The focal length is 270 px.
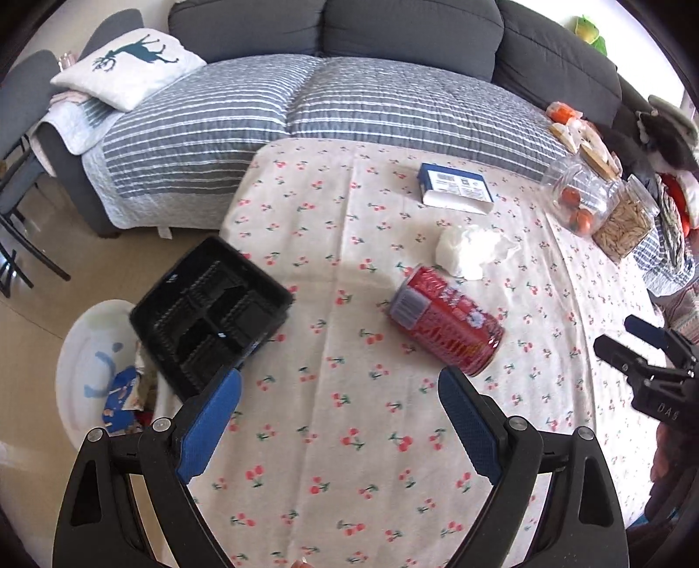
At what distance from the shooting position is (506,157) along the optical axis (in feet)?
1.162

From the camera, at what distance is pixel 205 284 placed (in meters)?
0.232

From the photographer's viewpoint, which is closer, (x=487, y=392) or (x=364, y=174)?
(x=487, y=392)

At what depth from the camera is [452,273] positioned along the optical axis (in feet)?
0.788

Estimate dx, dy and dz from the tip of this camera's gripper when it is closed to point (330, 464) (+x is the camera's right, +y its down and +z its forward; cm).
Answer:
(-0.8, 8.4, 3.1)

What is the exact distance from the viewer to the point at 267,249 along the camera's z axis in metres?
0.254

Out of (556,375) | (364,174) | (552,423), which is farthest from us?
(364,174)

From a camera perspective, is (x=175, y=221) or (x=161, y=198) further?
(x=175, y=221)

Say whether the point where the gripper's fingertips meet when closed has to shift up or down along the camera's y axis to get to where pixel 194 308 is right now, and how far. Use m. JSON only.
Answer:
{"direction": "up", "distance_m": 0.023}

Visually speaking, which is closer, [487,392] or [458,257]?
[487,392]

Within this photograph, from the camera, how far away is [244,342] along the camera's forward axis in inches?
8.11

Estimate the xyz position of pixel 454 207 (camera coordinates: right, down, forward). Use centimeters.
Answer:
(13.9, -10.7, 29.8)

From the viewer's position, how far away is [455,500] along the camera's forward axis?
0.480 feet

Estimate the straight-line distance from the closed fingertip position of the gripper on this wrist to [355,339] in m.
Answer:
0.081

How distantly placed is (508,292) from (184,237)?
0.774m

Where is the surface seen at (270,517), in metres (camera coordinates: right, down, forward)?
(-0.050, 0.157, 0.136)

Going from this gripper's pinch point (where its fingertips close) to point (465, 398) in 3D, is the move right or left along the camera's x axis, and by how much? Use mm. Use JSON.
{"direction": "right", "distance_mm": 45}

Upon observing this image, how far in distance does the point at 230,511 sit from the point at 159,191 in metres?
0.596

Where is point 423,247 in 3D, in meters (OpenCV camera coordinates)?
(0.083, -0.049, 0.264)

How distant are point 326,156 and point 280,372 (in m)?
0.284

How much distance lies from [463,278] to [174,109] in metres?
0.562

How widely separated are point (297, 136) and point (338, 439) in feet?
1.365

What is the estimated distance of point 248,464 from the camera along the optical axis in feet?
0.516

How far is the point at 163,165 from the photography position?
0.403 meters

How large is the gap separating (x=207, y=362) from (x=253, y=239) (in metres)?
0.131

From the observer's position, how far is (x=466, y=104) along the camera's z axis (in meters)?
0.378

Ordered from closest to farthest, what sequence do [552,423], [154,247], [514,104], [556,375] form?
1. [552,423]
2. [556,375]
3. [514,104]
4. [154,247]
